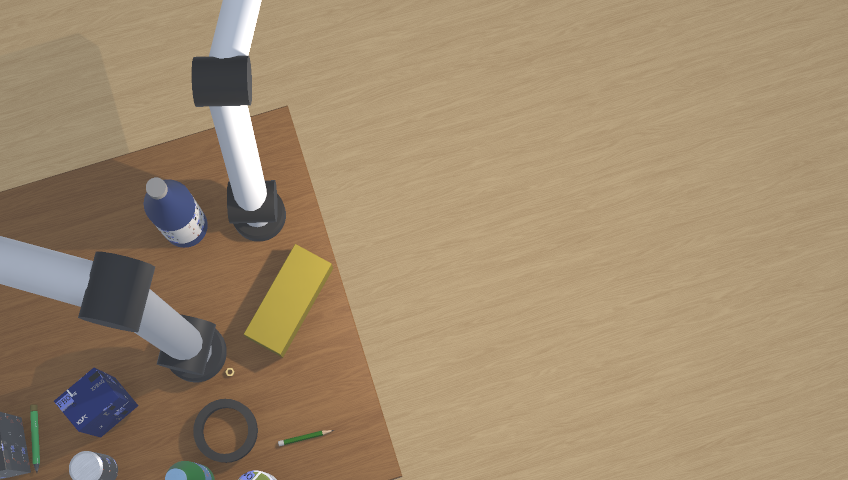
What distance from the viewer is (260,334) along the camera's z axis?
8.160 feet

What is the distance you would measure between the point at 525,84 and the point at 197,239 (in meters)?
1.042

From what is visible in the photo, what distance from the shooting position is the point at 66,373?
8.288ft

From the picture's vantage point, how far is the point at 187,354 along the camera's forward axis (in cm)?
233.3

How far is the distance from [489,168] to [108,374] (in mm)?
1115

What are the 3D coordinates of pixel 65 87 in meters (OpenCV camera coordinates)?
(-0.781, -0.332, 3.315)

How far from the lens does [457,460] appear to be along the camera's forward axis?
10.421 ft

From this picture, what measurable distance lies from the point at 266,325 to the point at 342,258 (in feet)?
2.535

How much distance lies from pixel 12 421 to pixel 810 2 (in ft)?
6.402

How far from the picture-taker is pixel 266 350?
2.536m

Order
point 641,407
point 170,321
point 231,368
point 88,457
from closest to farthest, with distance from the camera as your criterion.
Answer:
point 170,321 → point 88,457 → point 231,368 → point 641,407

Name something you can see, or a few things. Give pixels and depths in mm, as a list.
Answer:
- pencil (303, 437): 2502 mm

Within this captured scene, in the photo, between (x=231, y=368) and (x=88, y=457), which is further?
(x=231, y=368)

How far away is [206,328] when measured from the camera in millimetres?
2396

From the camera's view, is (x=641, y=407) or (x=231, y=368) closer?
(x=231, y=368)

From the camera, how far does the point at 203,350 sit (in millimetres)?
2394

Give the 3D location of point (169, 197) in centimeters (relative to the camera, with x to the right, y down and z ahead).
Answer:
(-38.8, -6.5, 231.9)

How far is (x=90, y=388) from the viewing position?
2.349 m
